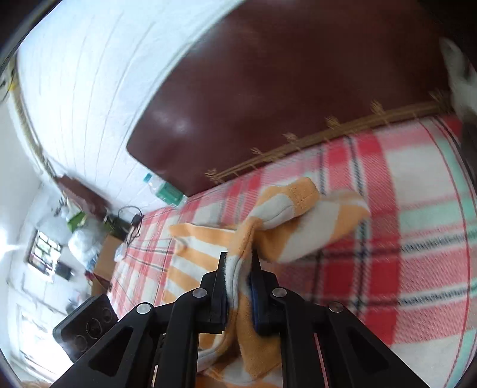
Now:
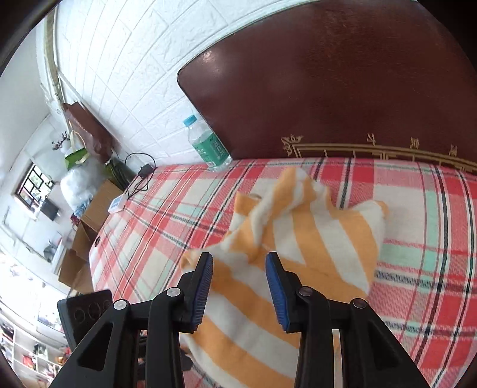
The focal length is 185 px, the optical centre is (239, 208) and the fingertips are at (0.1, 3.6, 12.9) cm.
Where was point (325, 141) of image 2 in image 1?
[232, 165]
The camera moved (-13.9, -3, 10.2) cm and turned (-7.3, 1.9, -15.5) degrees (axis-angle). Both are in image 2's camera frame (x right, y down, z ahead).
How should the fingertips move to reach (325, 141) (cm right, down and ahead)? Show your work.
In image 1: (232, 165)
Lens distortion: too large to triangulate
Depth ~ 26.8 cm
Right of the camera ~ 14.2 cm
Down from the camera ~ -11.1 cm
Offset = (right, down, depth) - fingertips = (14.2, -11.1, 26.8) - (0.1, 3.6, 12.9) = (14.1, -14.7, 13.9) cm
Between the fingers? no
